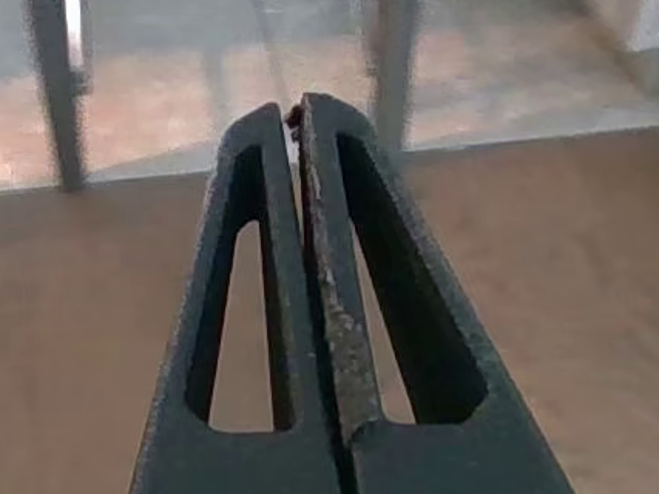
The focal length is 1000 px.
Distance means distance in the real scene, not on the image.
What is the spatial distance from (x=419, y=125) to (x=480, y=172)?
0.315ft

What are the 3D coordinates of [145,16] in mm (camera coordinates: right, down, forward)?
(-240, -300, 1259)

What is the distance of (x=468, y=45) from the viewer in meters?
1.25

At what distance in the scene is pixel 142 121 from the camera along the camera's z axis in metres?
1.12

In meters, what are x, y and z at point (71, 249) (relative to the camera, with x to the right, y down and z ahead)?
(-0.259, 0.003, 0.979)

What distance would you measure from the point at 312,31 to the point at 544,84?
0.956ft

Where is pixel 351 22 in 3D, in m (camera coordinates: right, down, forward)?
(0.026, -0.289, 1.271)

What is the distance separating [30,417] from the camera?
847 millimetres

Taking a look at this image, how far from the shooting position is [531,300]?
969mm

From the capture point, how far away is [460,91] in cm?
118.0

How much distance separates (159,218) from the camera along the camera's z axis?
101.6 cm

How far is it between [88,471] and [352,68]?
1.970ft

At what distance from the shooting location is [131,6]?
4.162ft

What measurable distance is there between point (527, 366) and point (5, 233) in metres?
0.52

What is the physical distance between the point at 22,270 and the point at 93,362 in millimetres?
135

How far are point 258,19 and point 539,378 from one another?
60.7cm

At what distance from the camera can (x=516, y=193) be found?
106.4cm

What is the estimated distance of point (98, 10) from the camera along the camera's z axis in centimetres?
126.5
